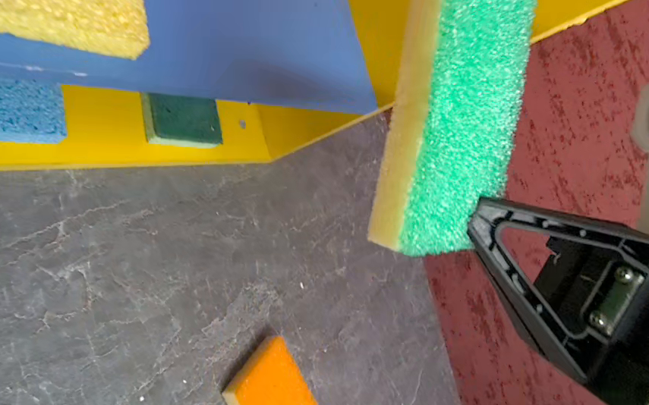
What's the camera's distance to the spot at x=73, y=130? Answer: 35.6 cm
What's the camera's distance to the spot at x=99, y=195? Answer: 37.5 cm
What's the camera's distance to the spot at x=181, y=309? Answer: 41.2 cm
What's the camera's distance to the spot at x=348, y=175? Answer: 65.6 cm
